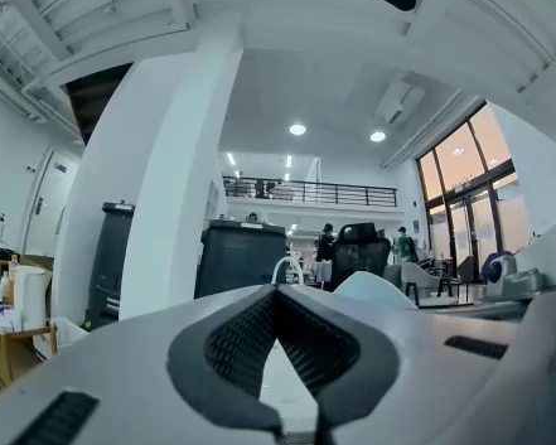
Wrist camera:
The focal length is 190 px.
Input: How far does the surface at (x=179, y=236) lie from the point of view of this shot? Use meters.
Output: Somewhere near 0.645 m.
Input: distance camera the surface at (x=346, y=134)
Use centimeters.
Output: That's 595.3 cm.
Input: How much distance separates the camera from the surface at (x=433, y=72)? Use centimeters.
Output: It's about 106.3 cm away.
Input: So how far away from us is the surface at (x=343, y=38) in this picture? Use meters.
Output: I'd say 0.952 m.
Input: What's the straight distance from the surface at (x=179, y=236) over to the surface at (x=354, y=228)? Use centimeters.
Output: Roughly 137.7 cm in a straight line.
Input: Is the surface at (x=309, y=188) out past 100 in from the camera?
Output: yes
